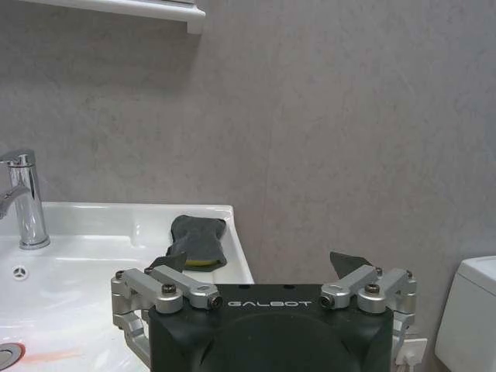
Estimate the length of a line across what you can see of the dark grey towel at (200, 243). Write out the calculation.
Actual size ≈ 9.5 cm
Edge pixels: (172, 241), (221, 246)
Size in the image = sqrt((221 - 172)^2 + (246 - 241)^2) = 49 px
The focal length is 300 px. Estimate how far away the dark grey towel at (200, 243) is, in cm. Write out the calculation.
Depth = focal length * actual size / size in the image = 300 * 9.5 / 49 = 58.2 cm
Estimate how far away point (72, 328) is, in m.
0.515
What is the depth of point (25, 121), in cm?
58.0
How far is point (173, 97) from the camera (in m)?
0.615
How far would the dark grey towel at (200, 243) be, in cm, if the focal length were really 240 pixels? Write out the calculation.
Depth = focal length * actual size / size in the image = 240 * 9.5 / 49 = 46.5 cm
